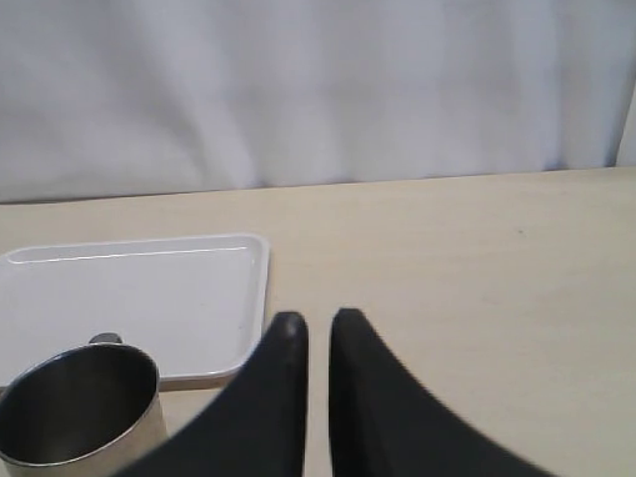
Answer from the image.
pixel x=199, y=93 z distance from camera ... 67.1 centimeters
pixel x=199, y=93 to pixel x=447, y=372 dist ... 40.9 centimeters
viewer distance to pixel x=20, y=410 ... 32.4 centimeters
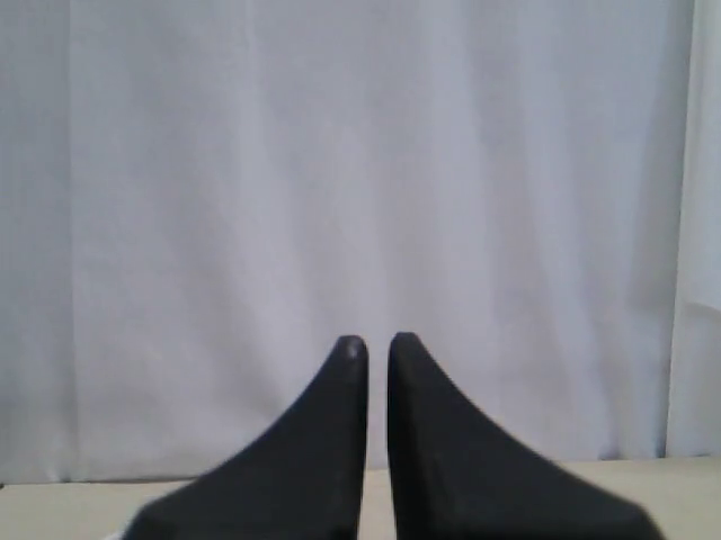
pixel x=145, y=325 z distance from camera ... 71.5 centimeters
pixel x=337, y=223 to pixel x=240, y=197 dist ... 12.3 centimeters
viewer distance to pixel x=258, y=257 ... 69.4 centimeters
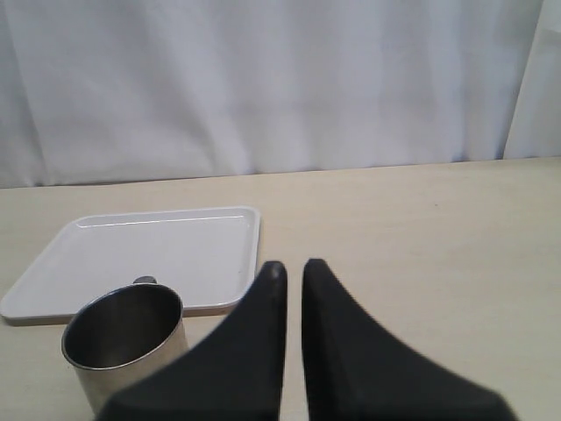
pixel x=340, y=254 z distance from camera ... 51.4 centimeters
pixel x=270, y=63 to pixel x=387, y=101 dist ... 19.1 centimeters
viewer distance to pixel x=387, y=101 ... 67.3 centimeters
